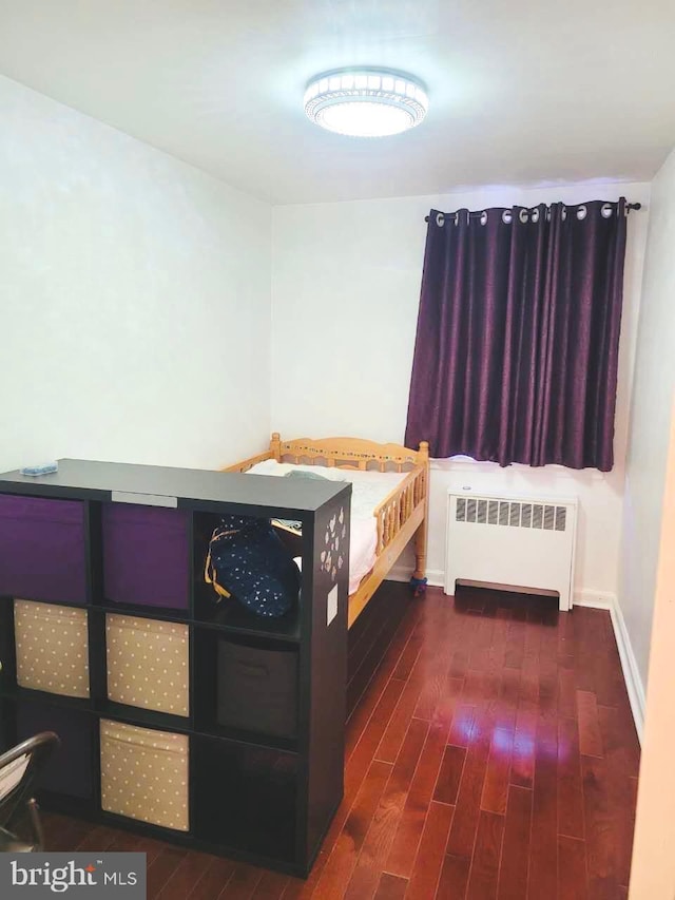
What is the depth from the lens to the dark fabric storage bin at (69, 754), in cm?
210.5
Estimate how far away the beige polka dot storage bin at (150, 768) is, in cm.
199.6
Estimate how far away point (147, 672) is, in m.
1.975
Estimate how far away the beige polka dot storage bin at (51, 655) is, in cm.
205.7
